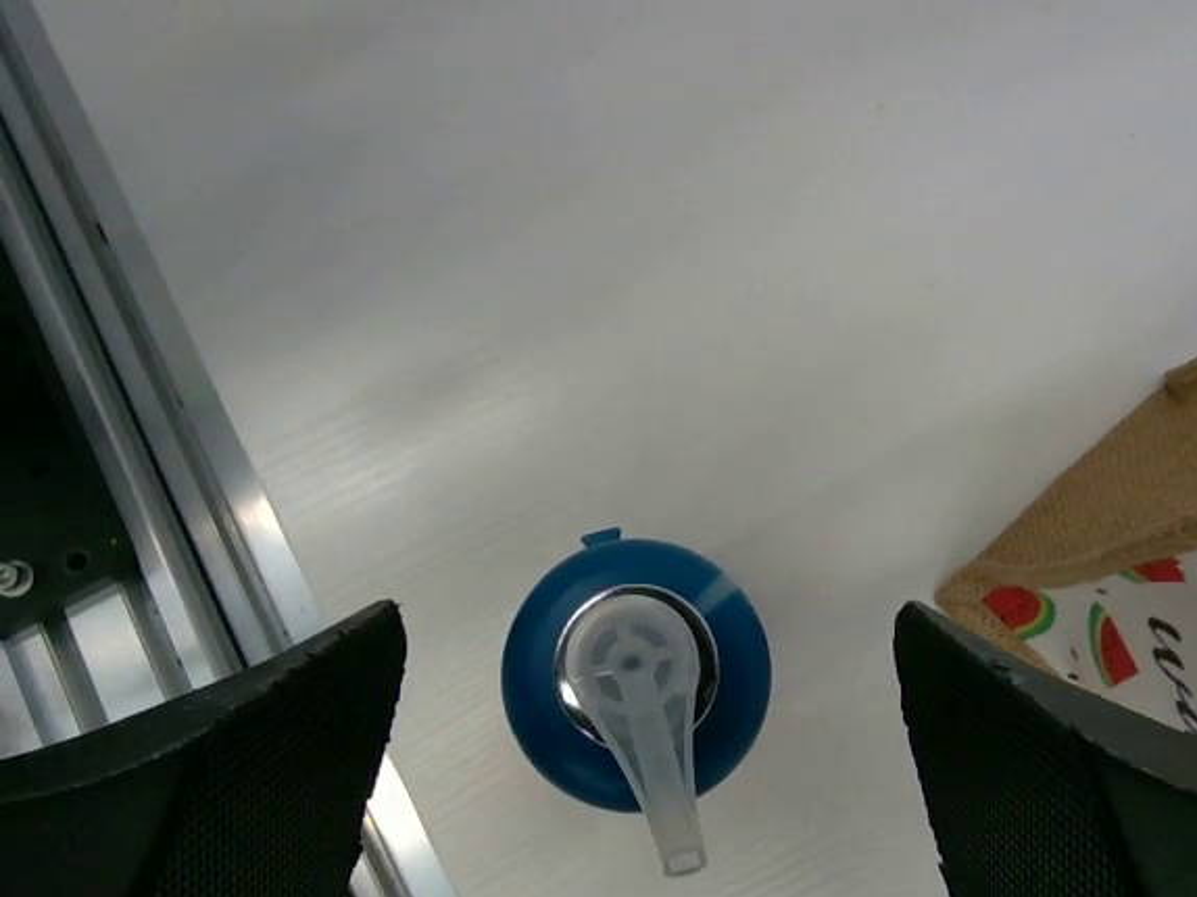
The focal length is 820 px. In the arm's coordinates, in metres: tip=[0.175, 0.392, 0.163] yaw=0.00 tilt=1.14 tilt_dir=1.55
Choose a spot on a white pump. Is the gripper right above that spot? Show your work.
White pump: pixel (637, 672)
Spot straight below the gripper: (646, 618)
Gap right in the picture ≈ -0.002 m
Gap up in the picture ≈ -0.011 m
Picture right, in the arm's axes = (cos(yaw), sin(yaw)) = (cos(0.00), sin(0.00)) = (1.000, 0.000)
Picture up, in the arm's axes = (-sin(yaw), cos(yaw)) = (0.000, 1.000)
Move = gap right × picture right + gap up × picture up = -0.002 × (1.000, 0.000) + (-0.011) × (0.000, 1.000) = (-0.002, -0.011) m
Goal = tip + move = (0.175, 0.392) + (-0.002, -0.011) = (0.173, 0.381) m
Length of the move = √((-0.002)² + (-0.011)²) = 0.011 m
Lined up (within 0.02 m)? 0.011 < 0.02, so yes
